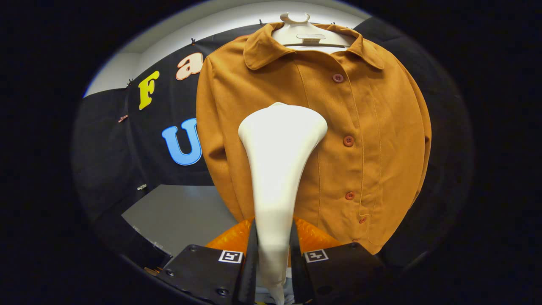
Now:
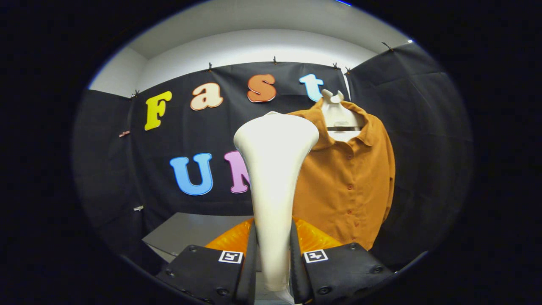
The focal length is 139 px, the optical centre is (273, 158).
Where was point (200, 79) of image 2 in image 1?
[184, 53]
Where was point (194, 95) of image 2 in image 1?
[178, 67]
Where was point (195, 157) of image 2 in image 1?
[183, 125]
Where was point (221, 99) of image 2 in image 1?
[203, 64]
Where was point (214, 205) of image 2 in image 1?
[207, 174]
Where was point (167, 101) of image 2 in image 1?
[155, 80]
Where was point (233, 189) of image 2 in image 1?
hidden
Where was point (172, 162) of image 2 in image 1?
[163, 133]
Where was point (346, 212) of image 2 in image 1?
[341, 195]
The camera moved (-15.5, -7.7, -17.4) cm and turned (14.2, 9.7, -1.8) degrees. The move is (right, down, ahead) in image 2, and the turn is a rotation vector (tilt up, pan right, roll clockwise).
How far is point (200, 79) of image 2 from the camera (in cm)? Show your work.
In image 1: (184, 53)
Lens distortion: too large to triangulate
Depth ≈ 77.4 cm
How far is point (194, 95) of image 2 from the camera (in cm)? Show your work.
In image 1: (178, 67)
Lens distortion: too large to triangulate
Depth ≈ 77.8 cm
